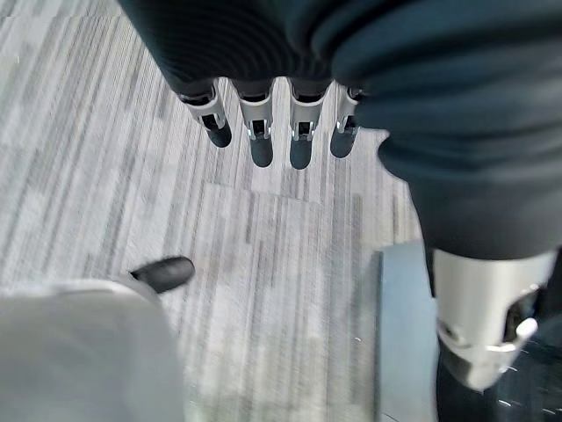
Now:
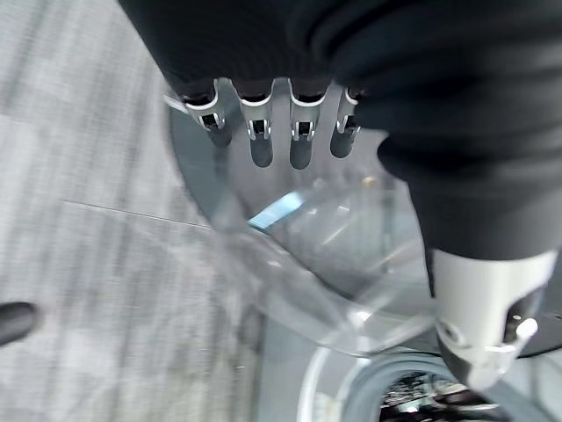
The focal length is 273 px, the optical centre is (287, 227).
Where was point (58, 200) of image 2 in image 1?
[202, 181]
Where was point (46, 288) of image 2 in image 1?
[198, 250]
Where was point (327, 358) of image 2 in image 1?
hidden
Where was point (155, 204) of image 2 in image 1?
[271, 183]
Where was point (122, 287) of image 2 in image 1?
[251, 253]
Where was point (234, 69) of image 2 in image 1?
on the gripper
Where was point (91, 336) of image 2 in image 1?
[231, 292]
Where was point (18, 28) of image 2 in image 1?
hidden
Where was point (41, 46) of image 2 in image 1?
hidden
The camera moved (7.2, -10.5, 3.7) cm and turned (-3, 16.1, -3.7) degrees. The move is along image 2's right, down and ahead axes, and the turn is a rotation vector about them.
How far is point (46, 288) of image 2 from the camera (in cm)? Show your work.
In image 1: (198, 250)
Lens distortion: small
Corrected for the turn = (198, 250) rotated by (3, -16.1, 3.7) degrees = (101, 229)
Shift in y = 229 - 288 = -59 px
Pixels from centre = 229 - 227 = 2 px
Depth = (focal length * move down - pixels from centre * move ahead) / shift = (273 * (-10.5) - 2 * 3.7) / (-59) = (-2866.5 - 7.4) / (-59) = -2873.9 / (-59) = 48.7 cm
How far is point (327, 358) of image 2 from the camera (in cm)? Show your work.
In image 1: hidden, so can't triangulate
Depth by eye: about 50.4 cm
